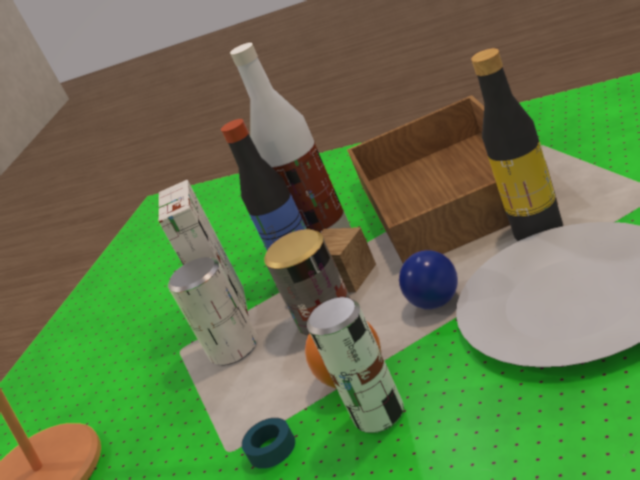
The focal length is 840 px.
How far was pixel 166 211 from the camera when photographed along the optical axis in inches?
40.26

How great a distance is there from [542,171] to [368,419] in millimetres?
355

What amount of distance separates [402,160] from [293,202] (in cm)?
26.9

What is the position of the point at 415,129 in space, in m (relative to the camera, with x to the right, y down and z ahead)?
(0.145, -0.168, 1.269)

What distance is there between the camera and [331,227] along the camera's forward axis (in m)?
1.135

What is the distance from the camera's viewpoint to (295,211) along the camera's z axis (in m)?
1.084

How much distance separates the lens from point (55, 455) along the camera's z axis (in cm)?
96.5

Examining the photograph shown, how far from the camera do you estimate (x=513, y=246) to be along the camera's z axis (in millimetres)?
970

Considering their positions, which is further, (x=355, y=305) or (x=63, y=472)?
(x=63, y=472)

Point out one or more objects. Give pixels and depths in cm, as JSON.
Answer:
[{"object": "can", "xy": [355, 364], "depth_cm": 77.4}]

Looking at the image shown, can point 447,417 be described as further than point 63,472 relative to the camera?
No

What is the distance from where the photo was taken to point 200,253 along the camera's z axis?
1.033 meters

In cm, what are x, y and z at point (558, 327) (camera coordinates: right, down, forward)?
(24.0, 8.8, 84.0)

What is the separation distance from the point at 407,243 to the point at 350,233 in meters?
0.075

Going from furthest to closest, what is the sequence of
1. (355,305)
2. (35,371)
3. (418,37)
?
(418,37)
(35,371)
(355,305)

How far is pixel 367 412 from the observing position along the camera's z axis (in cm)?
80.2

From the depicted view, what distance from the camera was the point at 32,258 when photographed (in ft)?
11.366

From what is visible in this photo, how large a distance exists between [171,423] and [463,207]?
1.415ft
